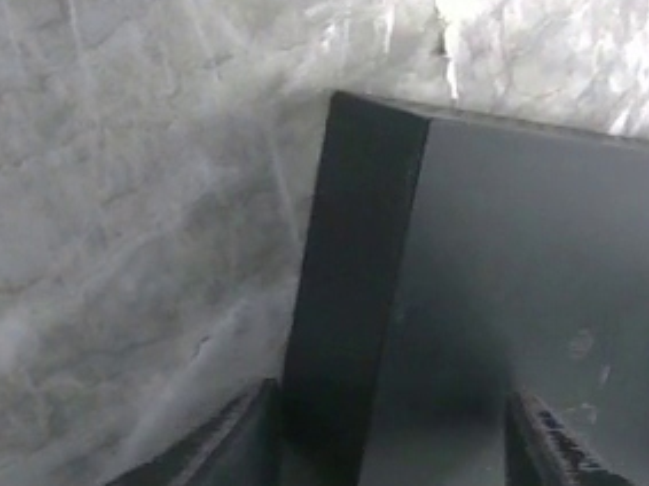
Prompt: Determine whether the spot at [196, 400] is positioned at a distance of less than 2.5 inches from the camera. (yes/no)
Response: No

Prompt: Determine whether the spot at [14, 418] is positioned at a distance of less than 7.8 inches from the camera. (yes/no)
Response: Yes

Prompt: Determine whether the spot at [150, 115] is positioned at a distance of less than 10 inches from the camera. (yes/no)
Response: Yes

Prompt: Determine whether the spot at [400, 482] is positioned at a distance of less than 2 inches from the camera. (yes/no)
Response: No

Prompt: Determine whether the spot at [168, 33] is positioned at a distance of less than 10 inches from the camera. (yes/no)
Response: Yes

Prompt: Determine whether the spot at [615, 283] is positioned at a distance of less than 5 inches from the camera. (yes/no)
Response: No

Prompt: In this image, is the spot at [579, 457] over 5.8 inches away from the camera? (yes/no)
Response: No

